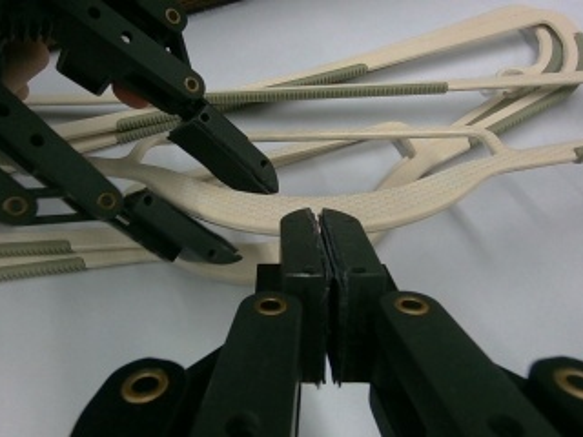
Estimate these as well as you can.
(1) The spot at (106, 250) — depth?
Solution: 179 millimetres.
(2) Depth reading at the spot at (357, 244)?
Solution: 86 millimetres.
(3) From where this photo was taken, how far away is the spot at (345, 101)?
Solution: 236 millimetres.
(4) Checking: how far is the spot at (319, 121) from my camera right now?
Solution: 227 millimetres.
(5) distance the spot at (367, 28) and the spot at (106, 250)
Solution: 223 millimetres.
